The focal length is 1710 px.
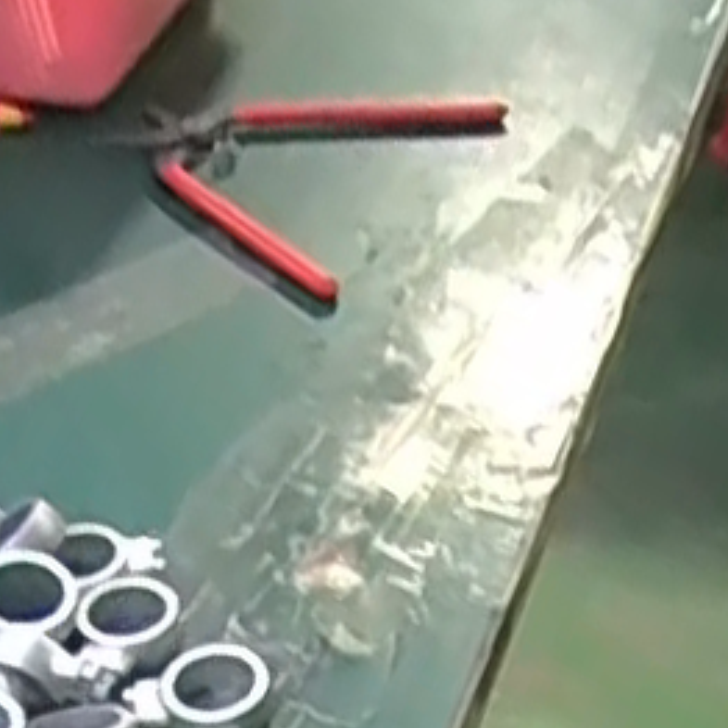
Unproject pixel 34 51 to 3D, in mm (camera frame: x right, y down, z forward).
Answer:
(-120, -113, 638)

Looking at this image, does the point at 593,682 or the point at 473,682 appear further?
the point at 593,682

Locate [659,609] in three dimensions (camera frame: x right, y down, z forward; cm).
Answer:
(25.2, 20.9, 144.3)

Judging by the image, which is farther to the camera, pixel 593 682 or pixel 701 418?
pixel 701 418

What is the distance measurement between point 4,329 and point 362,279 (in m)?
0.114

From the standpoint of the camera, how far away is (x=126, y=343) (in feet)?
1.742

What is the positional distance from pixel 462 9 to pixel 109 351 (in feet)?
0.960

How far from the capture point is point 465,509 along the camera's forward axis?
0.462 m

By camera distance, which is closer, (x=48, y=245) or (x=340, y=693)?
(x=340, y=693)

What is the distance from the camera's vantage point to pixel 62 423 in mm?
497

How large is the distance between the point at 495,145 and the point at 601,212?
0.060m

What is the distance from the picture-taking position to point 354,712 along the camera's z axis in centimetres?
40.0

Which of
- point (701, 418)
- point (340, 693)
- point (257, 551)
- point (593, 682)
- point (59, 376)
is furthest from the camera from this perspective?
point (701, 418)

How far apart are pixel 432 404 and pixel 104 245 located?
145 mm

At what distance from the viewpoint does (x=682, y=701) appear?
1.358 m

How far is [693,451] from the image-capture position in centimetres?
171.8

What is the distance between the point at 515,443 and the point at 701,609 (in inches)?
40.16

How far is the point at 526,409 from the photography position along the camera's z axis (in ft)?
1.629

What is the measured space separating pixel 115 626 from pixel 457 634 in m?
0.084

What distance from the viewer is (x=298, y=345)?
0.525m

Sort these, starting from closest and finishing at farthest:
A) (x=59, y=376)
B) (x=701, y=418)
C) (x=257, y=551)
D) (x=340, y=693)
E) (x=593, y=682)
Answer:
(x=340, y=693) → (x=257, y=551) → (x=59, y=376) → (x=593, y=682) → (x=701, y=418)

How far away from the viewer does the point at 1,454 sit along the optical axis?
1.603 feet

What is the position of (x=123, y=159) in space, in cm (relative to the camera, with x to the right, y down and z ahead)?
(-8.7, -7.4, 63.0)
